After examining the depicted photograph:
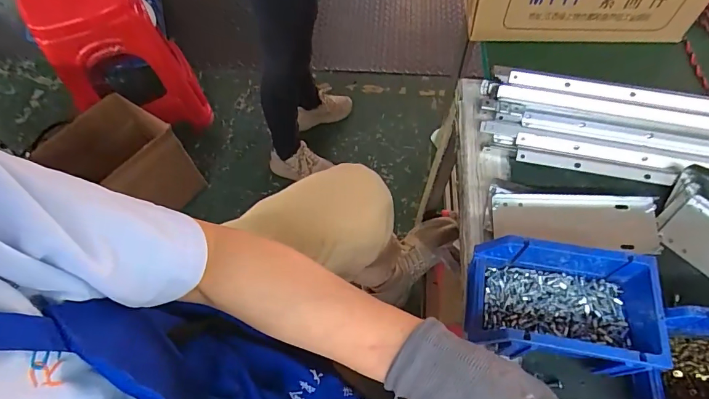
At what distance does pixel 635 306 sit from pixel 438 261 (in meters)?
0.424

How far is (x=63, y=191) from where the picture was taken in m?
0.249

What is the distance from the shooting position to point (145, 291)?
292mm

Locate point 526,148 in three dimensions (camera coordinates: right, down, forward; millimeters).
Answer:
(213, -62, 500)

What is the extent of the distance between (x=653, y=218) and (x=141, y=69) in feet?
5.627

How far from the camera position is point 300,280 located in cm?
33.2

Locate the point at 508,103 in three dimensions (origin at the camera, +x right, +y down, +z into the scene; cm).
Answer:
(19.7, -12.0, 51.8)

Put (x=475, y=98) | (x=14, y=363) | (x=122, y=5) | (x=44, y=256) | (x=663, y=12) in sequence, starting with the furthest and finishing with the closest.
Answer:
1. (x=122, y=5)
2. (x=663, y=12)
3. (x=475, y=98)
4. (x=44, y=256)
5. (x=14, y=363)

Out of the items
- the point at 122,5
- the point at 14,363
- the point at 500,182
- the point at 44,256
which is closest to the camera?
the point at 14,363

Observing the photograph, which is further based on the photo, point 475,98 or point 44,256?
point 475,98

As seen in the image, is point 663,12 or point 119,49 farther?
point 119,49

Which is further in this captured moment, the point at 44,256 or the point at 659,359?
the point at 659,359

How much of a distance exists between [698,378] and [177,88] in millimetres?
1477

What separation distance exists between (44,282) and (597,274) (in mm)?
445

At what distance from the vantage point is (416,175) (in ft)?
4.628

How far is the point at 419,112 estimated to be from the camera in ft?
5.137

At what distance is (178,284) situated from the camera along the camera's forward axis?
0.313m

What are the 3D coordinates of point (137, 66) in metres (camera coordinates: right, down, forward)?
(-0.820, -0.500, 1.622)

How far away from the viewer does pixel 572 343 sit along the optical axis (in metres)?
0.326

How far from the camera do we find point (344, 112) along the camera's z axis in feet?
4.792

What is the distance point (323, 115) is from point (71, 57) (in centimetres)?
74.3

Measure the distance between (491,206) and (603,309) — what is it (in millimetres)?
156

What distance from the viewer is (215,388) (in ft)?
1.344
